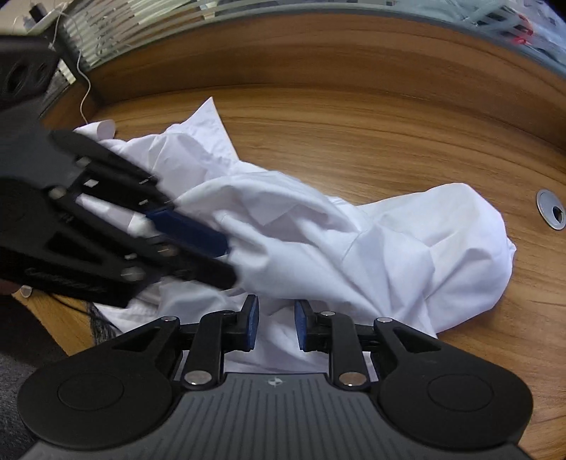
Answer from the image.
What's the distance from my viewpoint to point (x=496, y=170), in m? 0.222 m.
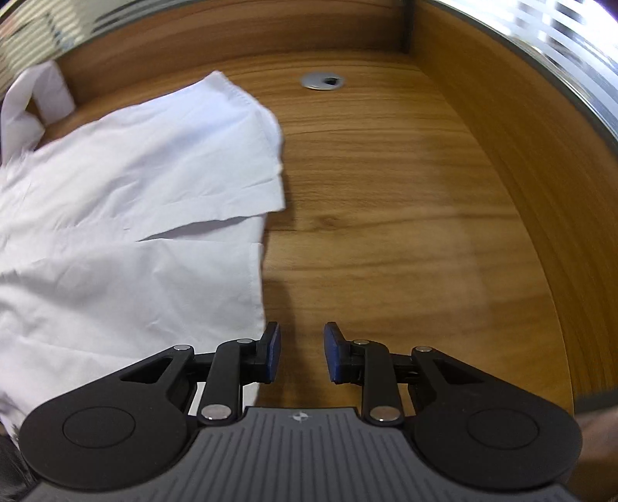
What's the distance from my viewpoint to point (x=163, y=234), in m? 0.211 m.
